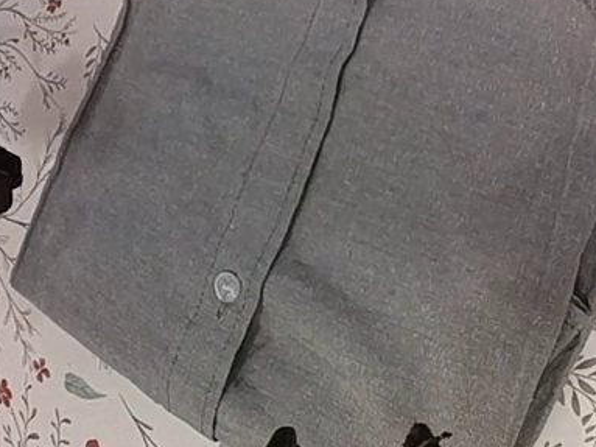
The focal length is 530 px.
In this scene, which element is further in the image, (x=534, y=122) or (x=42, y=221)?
(x=42, y=221)

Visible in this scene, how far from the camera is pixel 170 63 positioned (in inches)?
9.30

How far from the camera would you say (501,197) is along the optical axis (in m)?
0.167

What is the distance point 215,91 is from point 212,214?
0.177 feet

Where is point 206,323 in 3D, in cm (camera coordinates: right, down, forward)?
(-3.6, 3.9, 20.3)

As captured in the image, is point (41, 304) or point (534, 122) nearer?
point (534, 122)

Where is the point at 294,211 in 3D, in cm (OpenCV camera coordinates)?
(-0.1, -0.5, 19.5)

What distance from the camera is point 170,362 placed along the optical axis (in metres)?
0.209

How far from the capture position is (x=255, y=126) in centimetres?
20.5

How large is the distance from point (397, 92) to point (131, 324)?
0.146 meters

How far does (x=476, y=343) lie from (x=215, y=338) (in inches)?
3.81

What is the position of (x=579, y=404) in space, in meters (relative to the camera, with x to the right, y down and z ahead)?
(0.104, 0.070, 0.172)

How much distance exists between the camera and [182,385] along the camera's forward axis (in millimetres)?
206

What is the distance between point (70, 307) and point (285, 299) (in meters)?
0.120

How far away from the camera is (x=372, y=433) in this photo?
184 mm

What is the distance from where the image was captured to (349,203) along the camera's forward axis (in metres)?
0.189

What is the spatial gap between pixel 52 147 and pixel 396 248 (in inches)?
8.44

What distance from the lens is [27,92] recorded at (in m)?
0.304

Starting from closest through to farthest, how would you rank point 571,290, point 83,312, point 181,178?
point 571,290, point 181,178, point 83,312

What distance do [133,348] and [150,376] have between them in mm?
14

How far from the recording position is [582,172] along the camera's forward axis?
154 mm

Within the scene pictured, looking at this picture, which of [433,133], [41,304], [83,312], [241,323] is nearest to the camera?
[433,133]

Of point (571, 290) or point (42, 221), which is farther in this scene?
point (42, 221)
